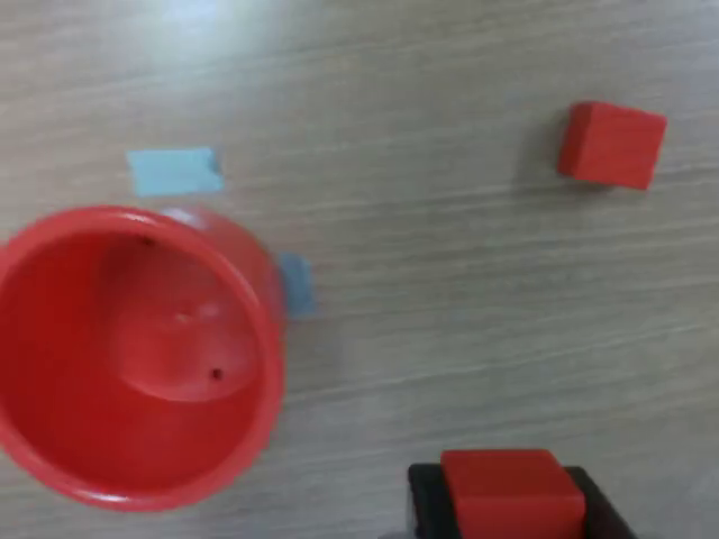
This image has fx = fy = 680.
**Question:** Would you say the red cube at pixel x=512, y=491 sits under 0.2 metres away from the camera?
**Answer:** yes

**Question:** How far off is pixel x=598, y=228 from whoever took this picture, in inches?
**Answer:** about 10.4 inches

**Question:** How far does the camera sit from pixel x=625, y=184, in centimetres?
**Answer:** about 23.5 centimetres

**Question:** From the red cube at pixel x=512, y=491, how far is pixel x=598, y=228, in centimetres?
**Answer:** about 15.5 centimetres

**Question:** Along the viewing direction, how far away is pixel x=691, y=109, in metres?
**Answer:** about 0.253 metres

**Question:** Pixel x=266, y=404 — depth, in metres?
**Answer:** about 0.207 metres

